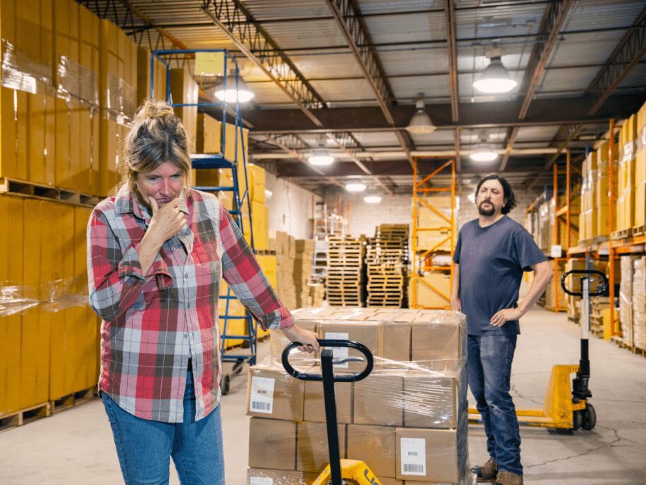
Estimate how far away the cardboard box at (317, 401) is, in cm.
323.6
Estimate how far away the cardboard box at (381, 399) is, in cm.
319.9
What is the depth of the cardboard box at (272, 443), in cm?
328.5
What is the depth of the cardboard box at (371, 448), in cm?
318.2
